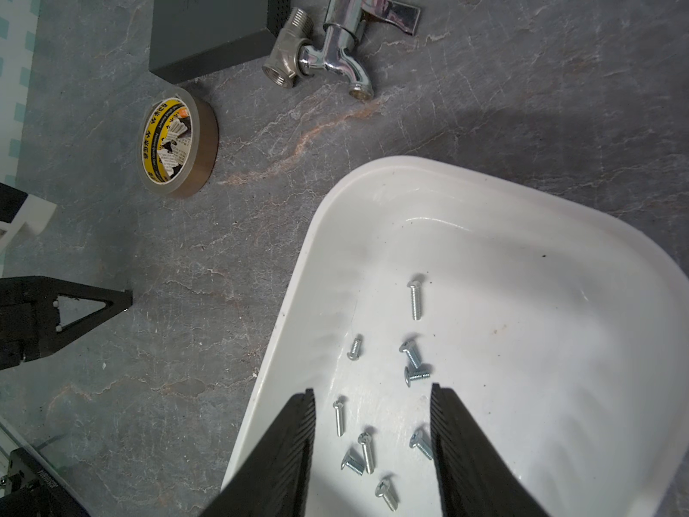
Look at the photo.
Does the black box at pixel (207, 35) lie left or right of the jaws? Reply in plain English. To line up with the black box at pixel (207, 35), the gripper must shift left.
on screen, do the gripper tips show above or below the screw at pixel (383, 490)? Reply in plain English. In the photo, the gripper tips are above the screw at pixel (383, 490).
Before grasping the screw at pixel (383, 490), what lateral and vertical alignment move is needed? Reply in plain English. Depth aside, aligning with the screw at pixel (383, 490) needs a move of 0.2 in right and 5.2 in down.
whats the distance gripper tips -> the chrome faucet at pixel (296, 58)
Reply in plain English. The chrome faucet at pixel (296, 58) lies roughly 9.2 in from the fingertips.
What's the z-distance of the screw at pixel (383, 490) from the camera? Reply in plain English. Measured from the camera, the screw at pixel (383, 490) is 7.5 in away.
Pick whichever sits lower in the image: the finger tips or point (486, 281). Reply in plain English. In the image, the finger tips appear lower than point (486, 281).
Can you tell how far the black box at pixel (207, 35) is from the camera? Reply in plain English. The black box at pixel (207, 35) lies at roughly 10.5 in from the camera.
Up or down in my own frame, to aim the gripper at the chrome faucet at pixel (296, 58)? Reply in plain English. To aim directly at the chrome faucet at pixel (296, 58), the end effector must shift, in its own frame, up.
